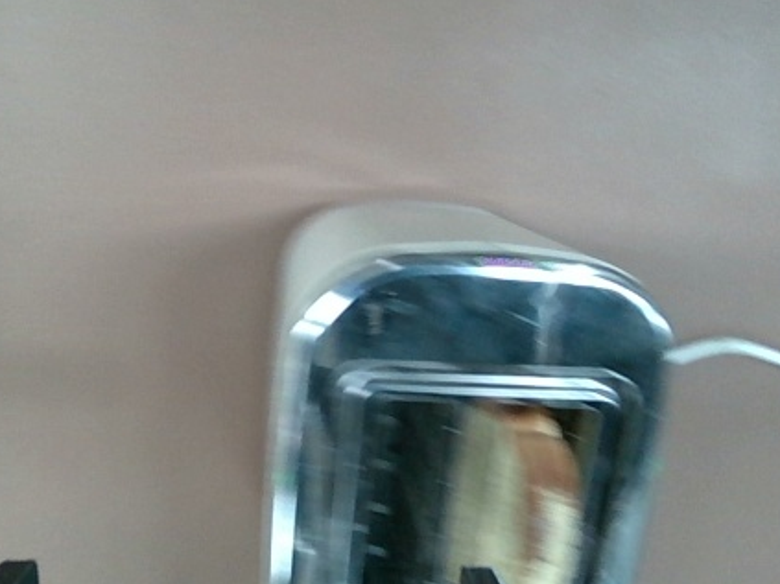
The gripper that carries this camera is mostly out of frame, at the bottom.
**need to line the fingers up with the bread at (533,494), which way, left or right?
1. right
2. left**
1.

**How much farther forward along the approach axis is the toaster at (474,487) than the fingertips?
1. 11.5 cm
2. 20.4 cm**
1.

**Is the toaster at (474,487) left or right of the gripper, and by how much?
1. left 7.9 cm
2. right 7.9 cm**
2.

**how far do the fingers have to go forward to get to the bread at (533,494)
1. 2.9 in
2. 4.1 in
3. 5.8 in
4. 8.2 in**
2.

